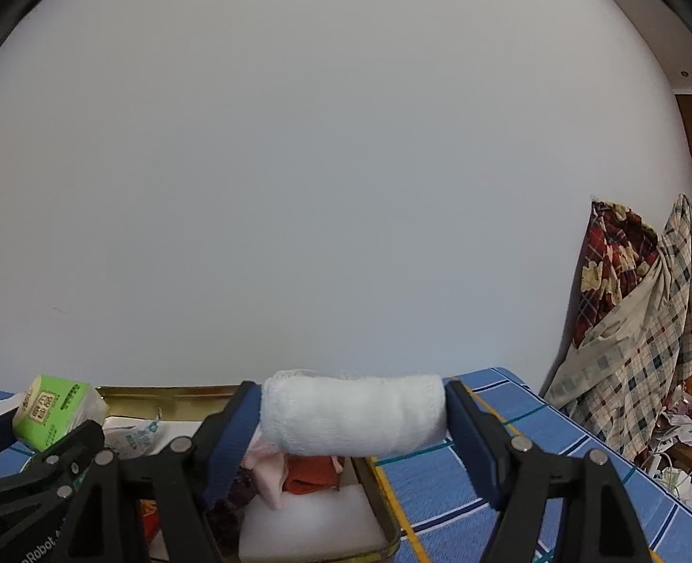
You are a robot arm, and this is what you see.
Is a rolled white towel visible?
=> Yes.
